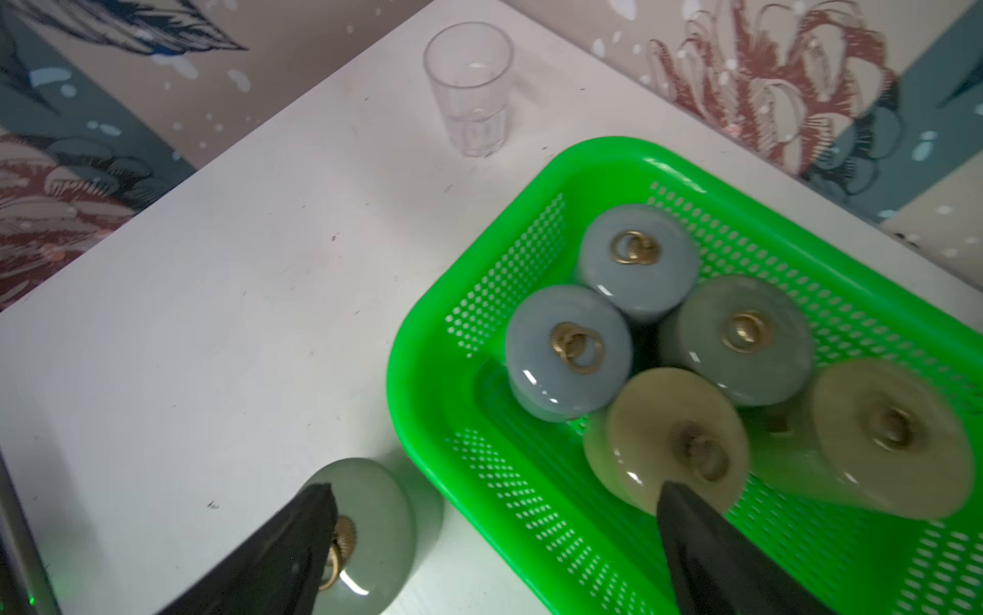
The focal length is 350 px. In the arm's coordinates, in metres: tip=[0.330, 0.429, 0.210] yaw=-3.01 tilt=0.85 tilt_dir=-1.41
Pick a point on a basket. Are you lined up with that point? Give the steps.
Basket: pixel (841, 541)
Going straight down, the gripper lands at: (500, 476)
Error right in the image ~ 0.248 m
Error up in the image ~ -0.041 m
Image right, in the arm's axes = (cos(yaw), sin(yaw)) = (cos(-3.01), sin(-3.01)) = (-0.991, -0.131)
Image up, in the arm's axes = (-sin(yaw), cos(yaw)) = (0.131, -0.991)
Move = error right * image right + error up * image up = 0.248 * (-0.991, -0.131) + (-0.041) * (0.131, -0.991) = (-0.251, 0.008) m
Goal = tip + move = (0.330, 0.429) + (-0.251, 0.008) = (0.079, 0.437) m
Length of the move = sqrt((-0.251)**2 + 0.008**2) = 0.251 m
Lined up (within 0.02 m)? 0.251 >= 0.02, so no
